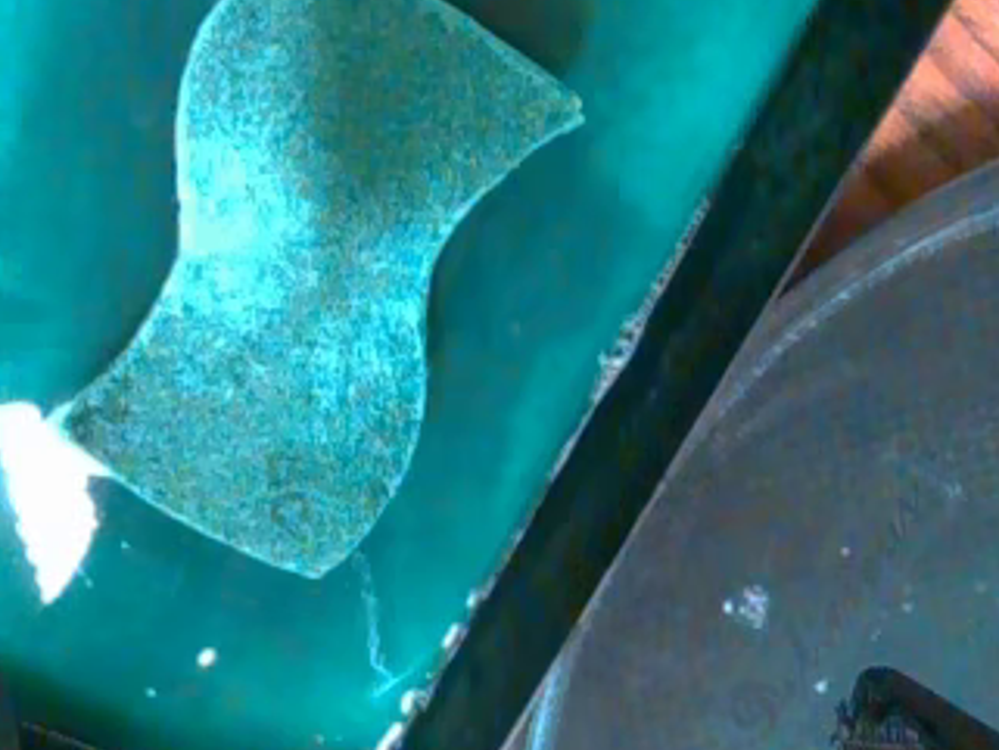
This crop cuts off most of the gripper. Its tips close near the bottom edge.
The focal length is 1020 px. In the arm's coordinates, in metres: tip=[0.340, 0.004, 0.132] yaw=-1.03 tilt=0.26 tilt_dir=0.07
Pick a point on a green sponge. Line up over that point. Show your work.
Green sponge: pixel (300, 334)
Spot straight below the gripper: (353, 373)
Gap right in the image ~ -0.011 m
Gap up in the image ~ 0.010 m
Image right, in the arm's axes = (cos(yaw), sin(yaw)) = (cos(-1.03), sin(-1.03)) = (0.515, -0.857)
Image up, in the arm's axes = (-sin(yaw), cos(yaw)) = (0.857, 0.515)
Move = gap right * image right + gap up * image up = -0.011 * (0.515, -0.857) + 0.010 * (0.857, 0.515) = (0.003, 0.015) m
New position = tip + move = (0.340, 0.004) + (0.003, 0.015) = (0.343, 0.019) m
Length of the move = sqrt(0.003**2 + 0.015**2) = 0.015 m
Lined up already (within 0.02 m)? 0.015 < 0.02, so yes
